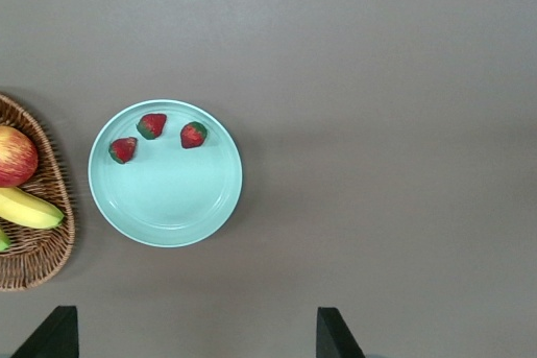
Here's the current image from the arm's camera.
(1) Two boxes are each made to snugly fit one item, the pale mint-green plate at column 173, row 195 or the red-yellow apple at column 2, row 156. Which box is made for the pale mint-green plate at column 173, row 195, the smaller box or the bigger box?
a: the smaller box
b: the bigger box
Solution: b
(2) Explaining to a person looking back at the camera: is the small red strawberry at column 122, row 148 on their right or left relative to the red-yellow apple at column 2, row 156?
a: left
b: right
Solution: a
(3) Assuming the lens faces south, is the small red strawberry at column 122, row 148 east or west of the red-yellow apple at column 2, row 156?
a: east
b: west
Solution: b
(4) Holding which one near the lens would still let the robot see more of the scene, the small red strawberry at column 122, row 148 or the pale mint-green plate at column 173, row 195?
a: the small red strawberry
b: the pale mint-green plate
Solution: a
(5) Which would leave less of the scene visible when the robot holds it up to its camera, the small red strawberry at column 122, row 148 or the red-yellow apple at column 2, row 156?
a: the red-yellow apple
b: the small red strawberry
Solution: a
